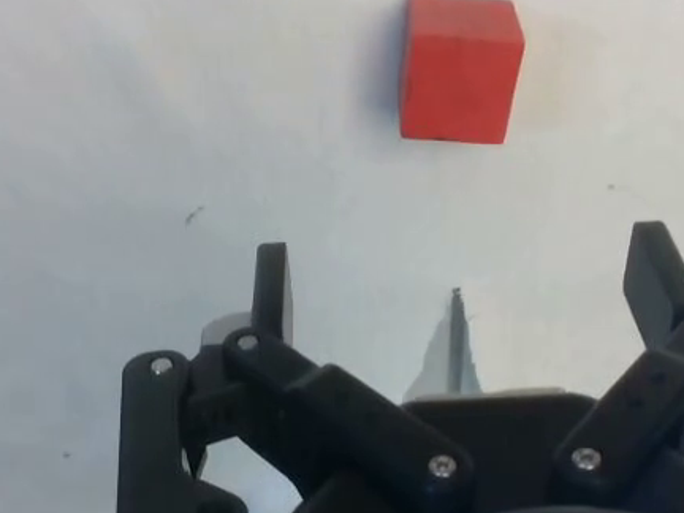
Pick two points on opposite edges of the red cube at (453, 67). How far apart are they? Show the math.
Real size ≈ 5.1 cm
Edges: (401, 63), (518, 74)
Size in the image = √((518 - 401)² + (74 - 63)²) = 118 px
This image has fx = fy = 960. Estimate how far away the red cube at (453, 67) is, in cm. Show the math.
Depth = focal length × real size / size in the image = 960 × 5.1 / 118 = 41.5 cm
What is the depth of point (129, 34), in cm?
46.5
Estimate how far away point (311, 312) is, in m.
0.573
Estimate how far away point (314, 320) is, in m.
0.577
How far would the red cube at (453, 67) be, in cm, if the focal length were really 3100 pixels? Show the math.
Depth = focal length × real size / size in the image = 3100 × 5.1 / 118 = 134.0 cm
